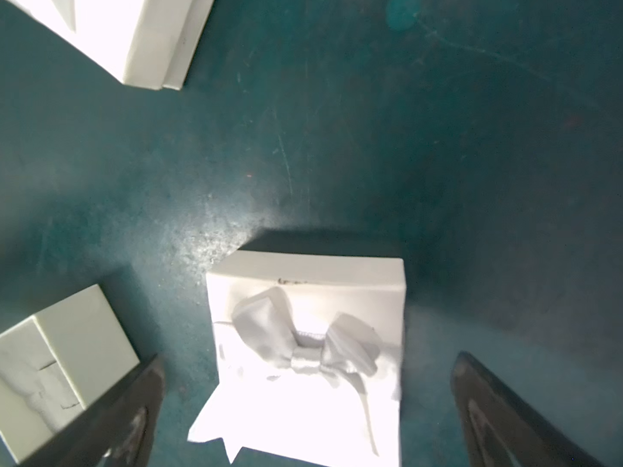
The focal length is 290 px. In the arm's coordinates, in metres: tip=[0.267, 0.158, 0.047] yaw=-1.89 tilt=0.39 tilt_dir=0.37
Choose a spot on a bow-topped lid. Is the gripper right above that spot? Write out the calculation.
Bow-topped lid: at (329, 411)
Spot straight below the gripper: (312, 351)
Offset right in the image ≈ 0.007 m
Offset up in the image ≈ -0.024 m
Image right, in the arm's axes = (cos(yaw), sin(yaw)) = (cos(-1.89), sin(-1.89)) = (-0.314, -0.949)
Image up, in the arm's axes = (-sin(yaw), cos(yaw)) = (0.949, -0.314)
Move = offset right × image right + offset up × image up = 0.007 × (-0.314, -0.949) + (-0.024) × (0.949, -0.314) = (-0.025, 0.001) m
Target = tip + move = (0.267, 0.158) + (-0.025, 0.001) = (0.242, 0.159) m
Length of the move = √((-0.025)² + 0.001²) = 0.025 m
Lined up (within 0.02 m)? 0.025 ≥ 0.02, so no
